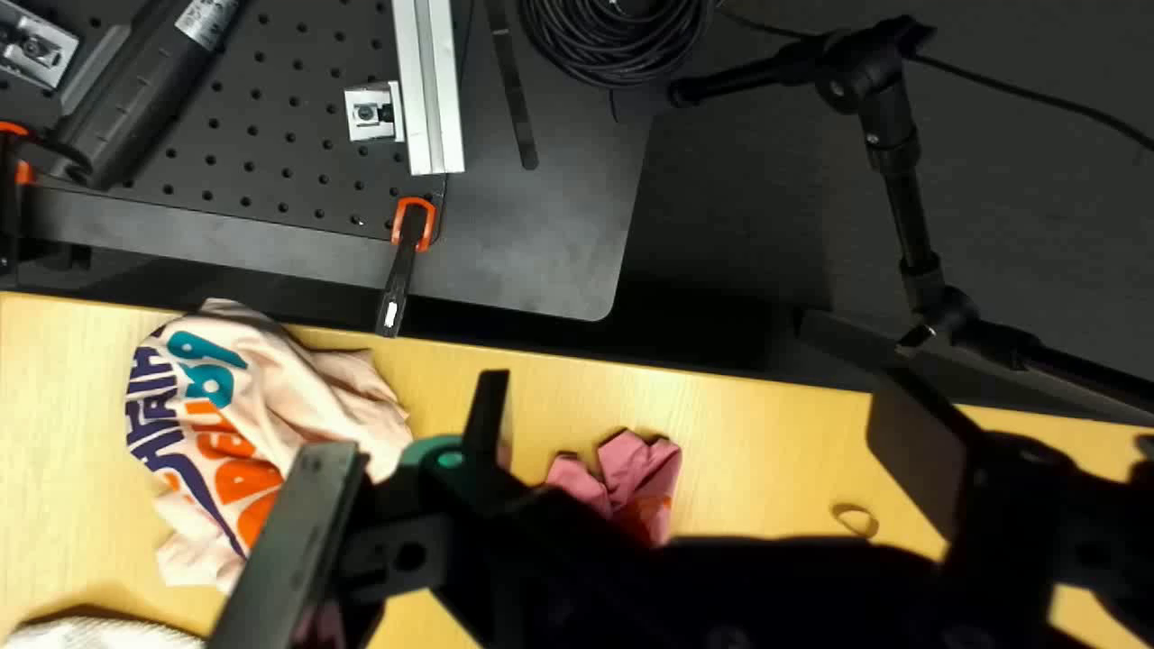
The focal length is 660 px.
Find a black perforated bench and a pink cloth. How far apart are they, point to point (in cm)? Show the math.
Black perforated bench: at (270, 118), depth ≈ 48.2 cm
Pink cloth: at (632, 478), depth ≈ 59.6 cm
Gap in the image plane ≈ 39.7 cm
Depth gap = 59.6 − 48.2 = 11.4 cm
Distance = √(gap in the image plane² + depth gap²) = √(39.7² + 11.4²) = 41.3 cm
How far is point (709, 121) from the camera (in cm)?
130.4
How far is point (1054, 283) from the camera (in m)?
1.494
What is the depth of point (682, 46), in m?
0.515
